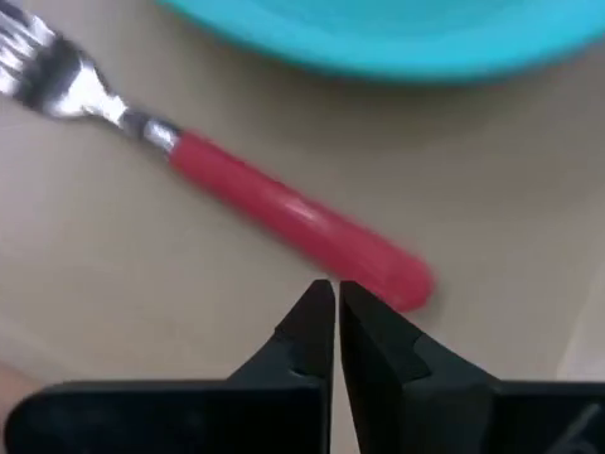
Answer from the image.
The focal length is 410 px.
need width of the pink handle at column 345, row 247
16 millimeters

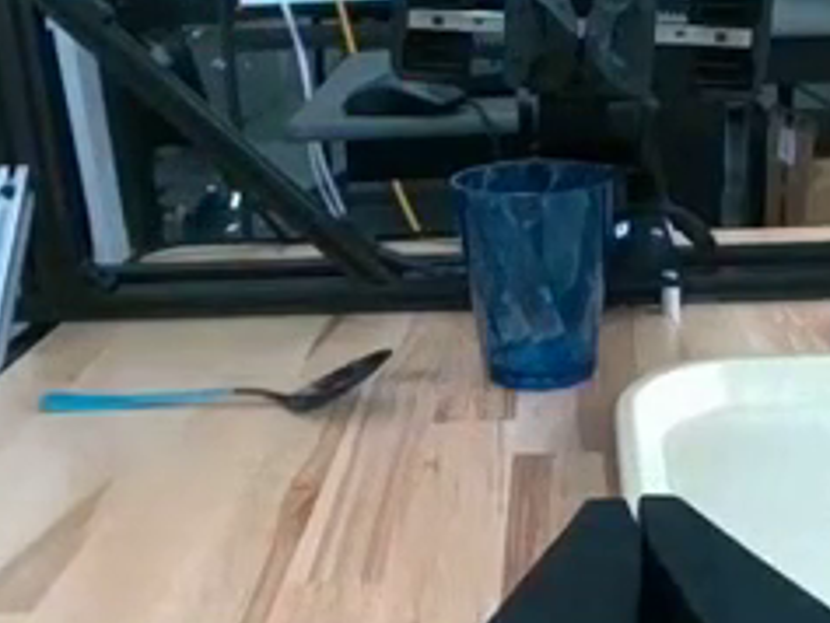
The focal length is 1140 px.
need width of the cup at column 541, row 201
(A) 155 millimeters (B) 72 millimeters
(B) 72 millimeters

